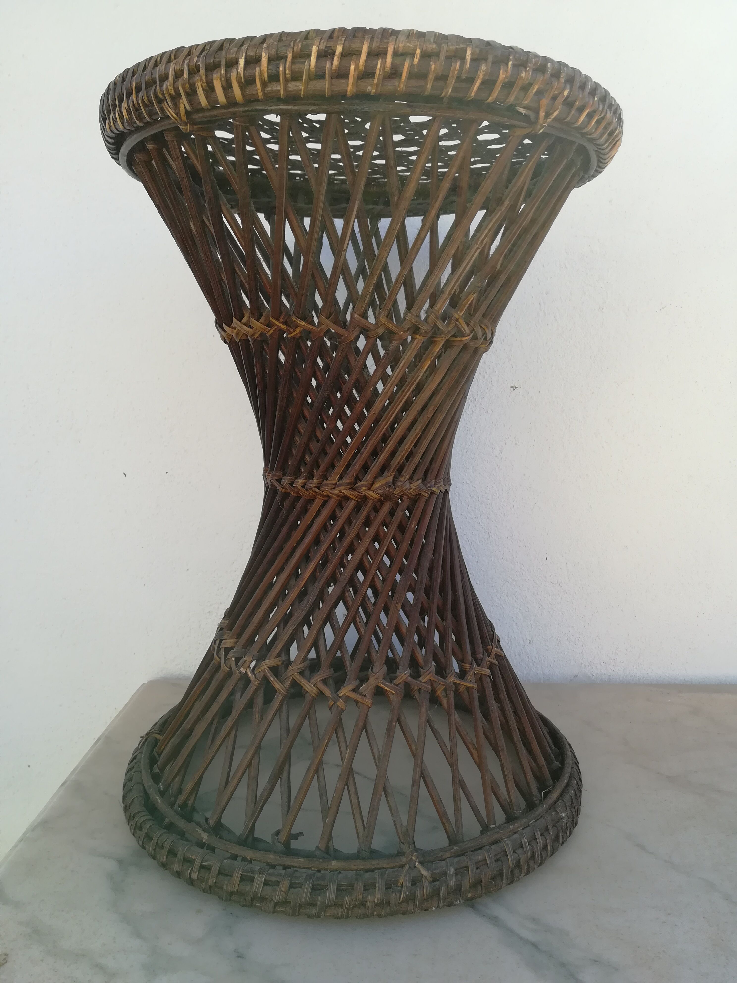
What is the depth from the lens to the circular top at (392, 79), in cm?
48.3
